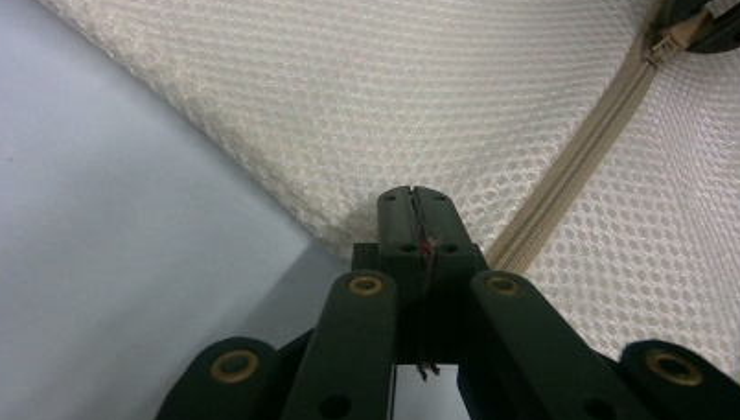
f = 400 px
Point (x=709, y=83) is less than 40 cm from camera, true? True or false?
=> true
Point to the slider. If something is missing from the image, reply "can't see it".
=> (x=661, y=45)
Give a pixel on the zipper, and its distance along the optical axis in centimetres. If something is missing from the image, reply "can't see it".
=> (x=575, y=174), 12.8 cm
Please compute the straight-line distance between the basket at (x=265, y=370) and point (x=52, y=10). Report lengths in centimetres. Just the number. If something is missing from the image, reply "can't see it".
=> can't see it
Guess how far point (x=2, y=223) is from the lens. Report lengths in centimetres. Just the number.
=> 9.4
